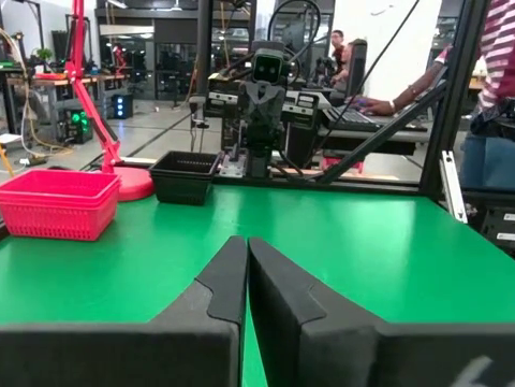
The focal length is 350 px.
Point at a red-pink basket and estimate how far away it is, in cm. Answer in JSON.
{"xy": [55, 203], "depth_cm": 46.1}
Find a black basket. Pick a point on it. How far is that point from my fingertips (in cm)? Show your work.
Where the fingertips would meet: pixel (246, 257), depth ≈ 11.0 cm
Black basket: pixel (184, 184), depth ≈ 61.1 cm
Forward = object depth − fingertip depth = 61.1 − 11.0 = 50.1 cm
Right of the fingertips ≈ -6.3 cm
Down from the fingertips ≈ -4.1 cm
Straight-line distance = √(forward² + right² + down²) = √(50.1² + (-6.3)² + (-4.1)²) = 50.7 cm
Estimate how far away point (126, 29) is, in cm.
502.2
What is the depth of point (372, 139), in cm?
70.3
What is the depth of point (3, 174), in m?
3.237
